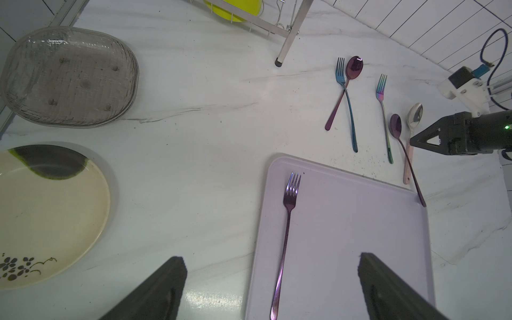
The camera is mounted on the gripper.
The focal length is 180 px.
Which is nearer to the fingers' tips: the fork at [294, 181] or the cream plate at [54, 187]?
Looks like the fork.
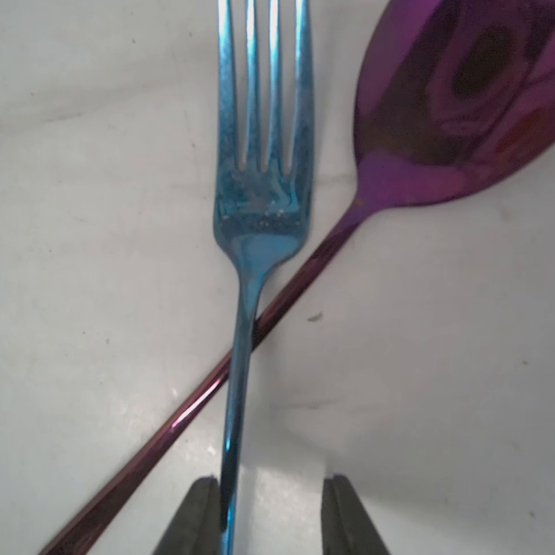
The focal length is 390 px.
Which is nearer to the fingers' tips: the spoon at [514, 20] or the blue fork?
Looks like the blue fork.
